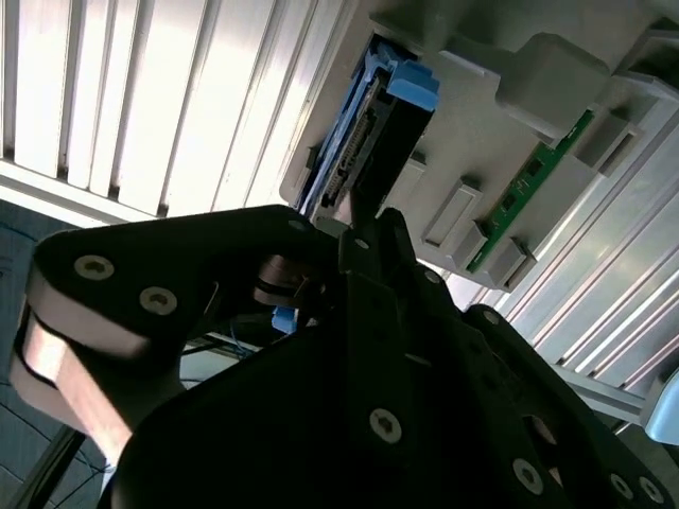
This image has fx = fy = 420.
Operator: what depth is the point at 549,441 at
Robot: 94 mm
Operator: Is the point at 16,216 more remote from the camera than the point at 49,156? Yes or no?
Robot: yes
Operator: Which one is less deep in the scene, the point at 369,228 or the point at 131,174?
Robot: the point at 369,228
